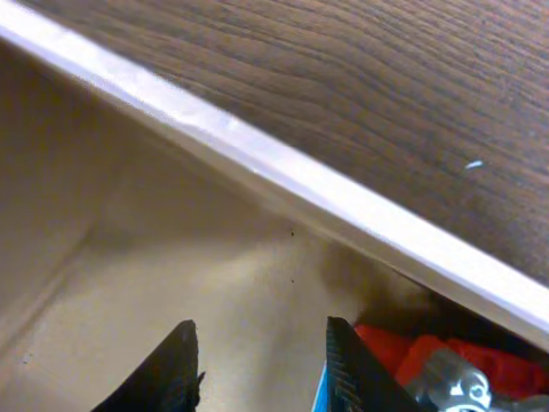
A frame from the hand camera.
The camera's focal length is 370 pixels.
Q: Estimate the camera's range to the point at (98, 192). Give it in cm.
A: Around 13.5 centimeters.
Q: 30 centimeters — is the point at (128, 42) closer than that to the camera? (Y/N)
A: Y.
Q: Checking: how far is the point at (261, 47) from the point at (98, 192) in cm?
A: Around 8.2 centimeters.
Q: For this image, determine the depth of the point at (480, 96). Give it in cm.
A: Around 14.0 centimeters.
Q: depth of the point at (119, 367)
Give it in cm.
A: Around 13.4 centimeters.
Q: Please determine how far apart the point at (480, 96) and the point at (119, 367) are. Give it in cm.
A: Around 16.7 centimeters.
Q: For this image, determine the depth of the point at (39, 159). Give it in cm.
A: Around 13.4 centimeters.
